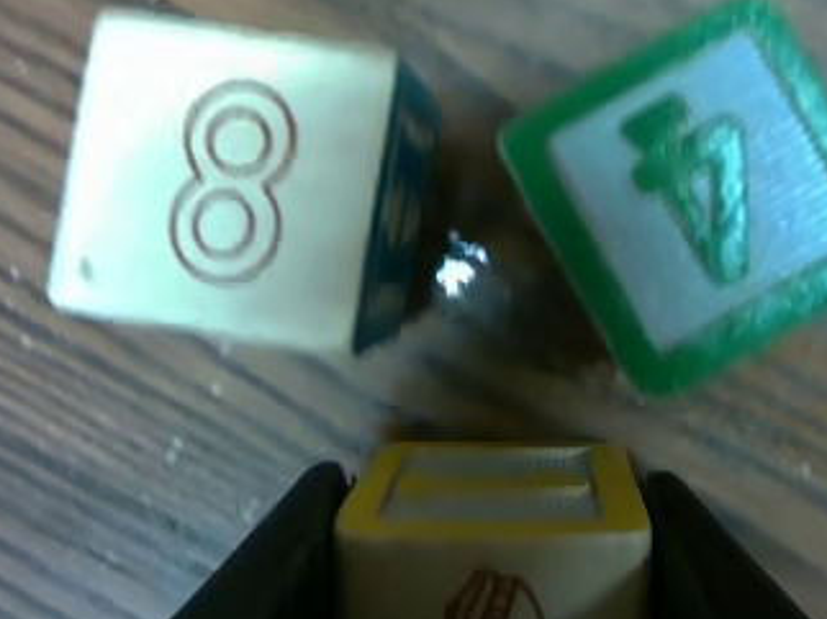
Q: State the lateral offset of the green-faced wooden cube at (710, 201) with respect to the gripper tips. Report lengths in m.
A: right: 0.018 m
